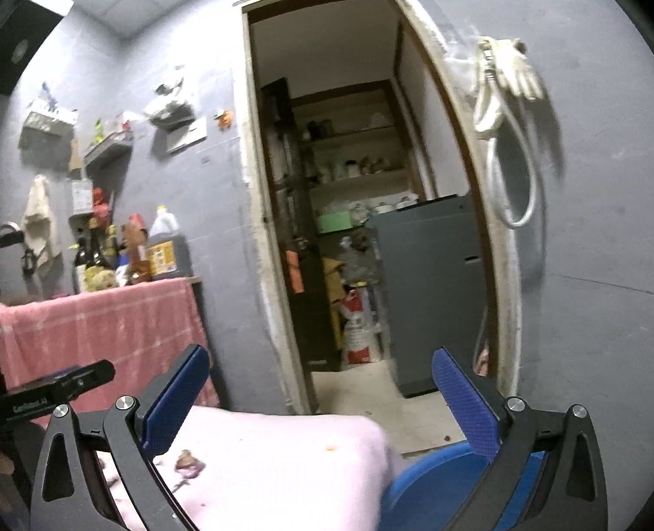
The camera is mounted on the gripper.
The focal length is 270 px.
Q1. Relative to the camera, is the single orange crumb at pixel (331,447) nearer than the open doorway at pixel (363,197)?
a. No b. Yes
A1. b. Yes

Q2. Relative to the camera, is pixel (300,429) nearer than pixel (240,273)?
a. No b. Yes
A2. b. Yes

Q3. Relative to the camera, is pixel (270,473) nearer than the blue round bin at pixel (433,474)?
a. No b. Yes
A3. b. Yes

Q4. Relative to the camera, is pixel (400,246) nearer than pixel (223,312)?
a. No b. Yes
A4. a. No

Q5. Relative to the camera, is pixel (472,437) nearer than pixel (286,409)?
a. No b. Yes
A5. b. Yes

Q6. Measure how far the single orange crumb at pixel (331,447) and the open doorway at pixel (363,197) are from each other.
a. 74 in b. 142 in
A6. a. 74 in

